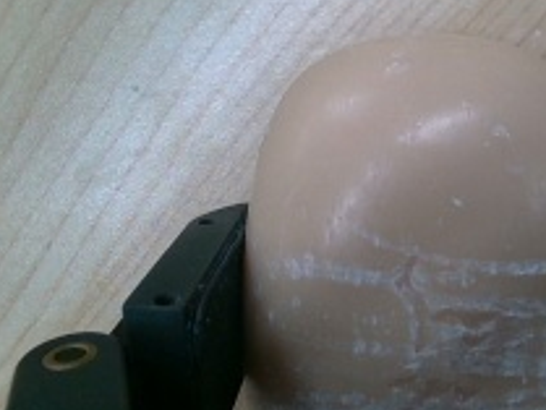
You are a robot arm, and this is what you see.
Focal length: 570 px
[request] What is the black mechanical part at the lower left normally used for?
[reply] It looks like a gripper finger, which is used for grasping and holding objects.
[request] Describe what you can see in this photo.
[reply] A large, rounded beige object that looks like a bar of soap fills much of the right side, with cracks and whitish marks on its surface. A black gripper part is up against its left side. Behind them is a pale surface with a wood grain pattern.
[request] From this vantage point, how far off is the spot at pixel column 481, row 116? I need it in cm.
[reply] 6.5 cm
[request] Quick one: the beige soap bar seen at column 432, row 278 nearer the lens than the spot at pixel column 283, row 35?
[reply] Yes
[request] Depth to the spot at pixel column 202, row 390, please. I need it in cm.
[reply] 6.9 cm
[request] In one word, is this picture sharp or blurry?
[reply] Blurry
